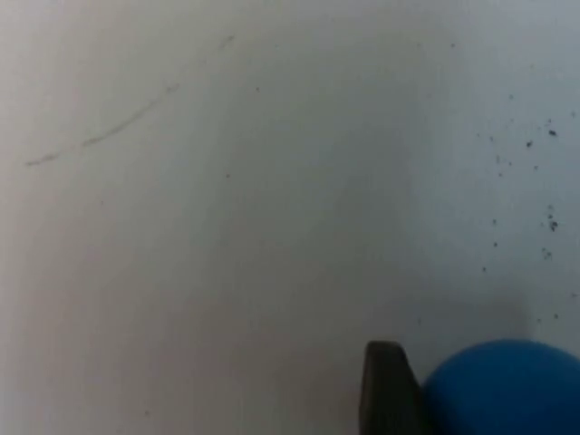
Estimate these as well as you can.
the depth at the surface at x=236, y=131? Somewhere near 125mm.
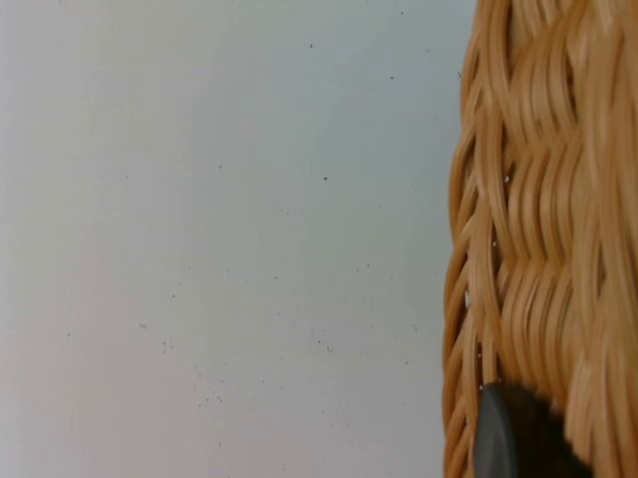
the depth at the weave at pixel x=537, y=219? Somewhere near 90mm.
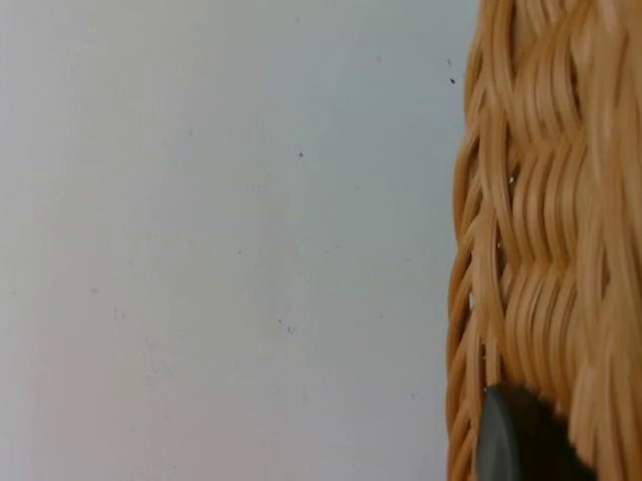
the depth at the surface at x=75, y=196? Somewhere near 253mm.
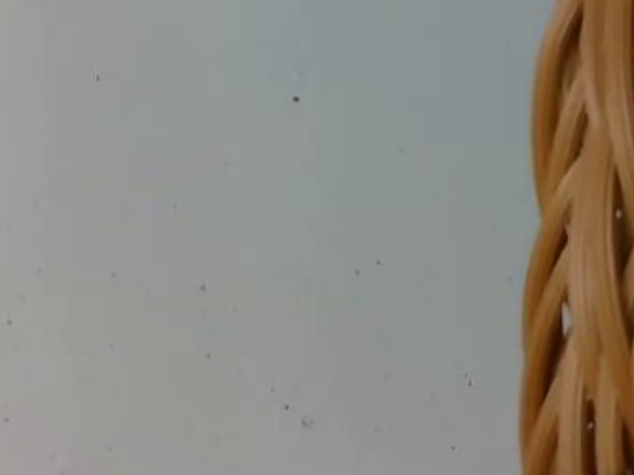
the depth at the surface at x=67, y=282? Somewhere near 276mm.
